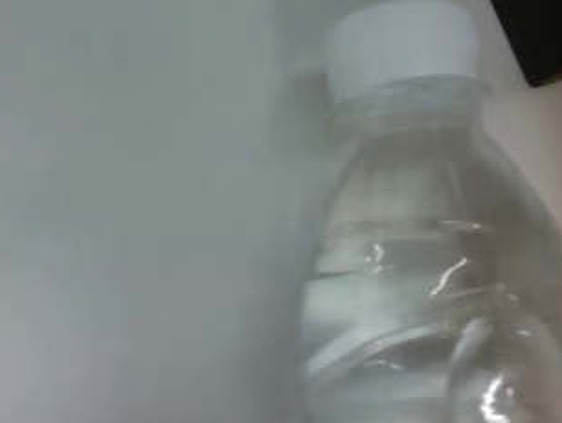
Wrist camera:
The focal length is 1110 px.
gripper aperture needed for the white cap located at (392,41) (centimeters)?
1.6 centimeters.
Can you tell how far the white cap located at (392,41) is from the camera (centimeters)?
22.3 centimeters.
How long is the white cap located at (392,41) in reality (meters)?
0.031 meters.
